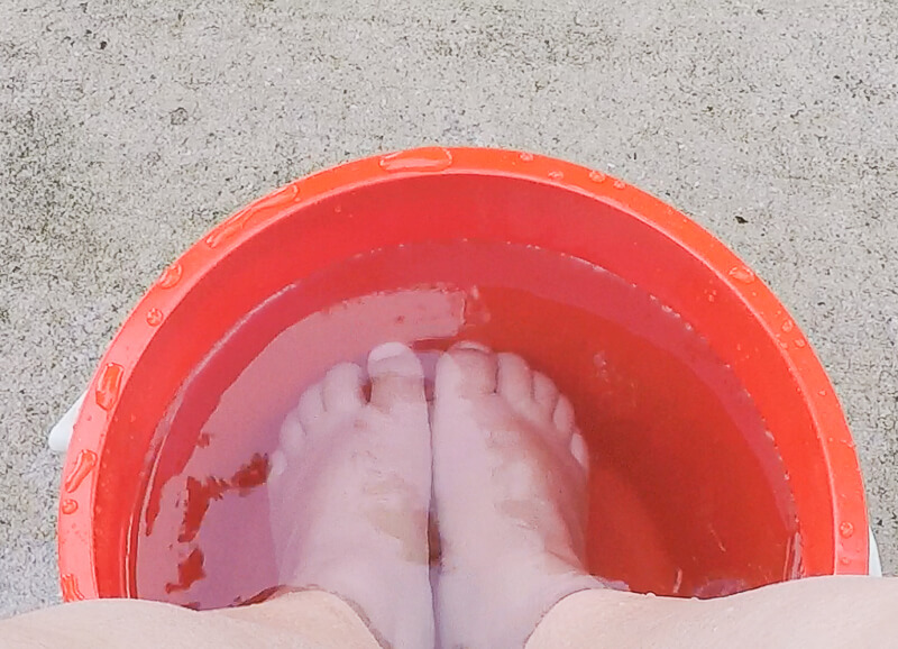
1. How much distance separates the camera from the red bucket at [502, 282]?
It's about 624 mm away.
